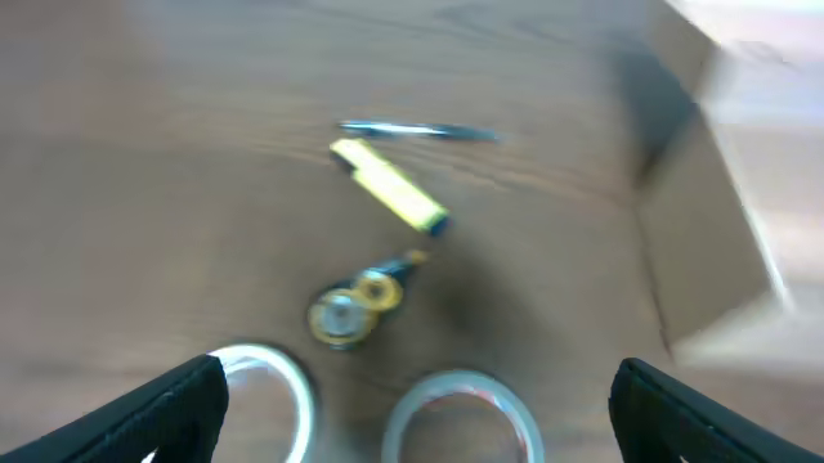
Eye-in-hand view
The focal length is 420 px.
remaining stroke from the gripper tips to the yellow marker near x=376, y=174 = 26cm
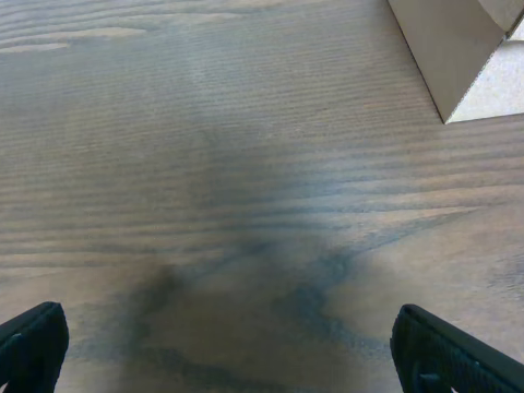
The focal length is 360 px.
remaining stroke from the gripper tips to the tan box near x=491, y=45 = 10cm
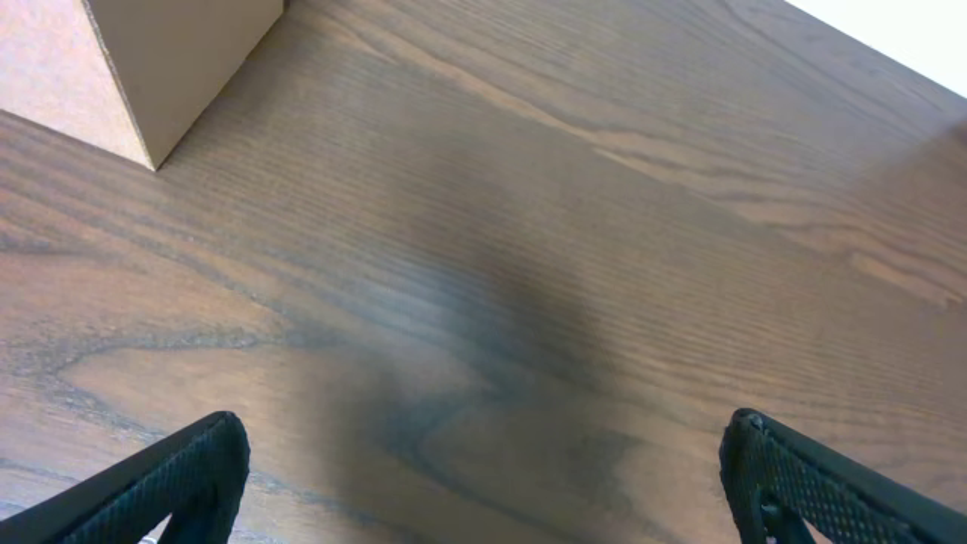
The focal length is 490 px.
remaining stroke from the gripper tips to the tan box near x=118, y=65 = 12cm
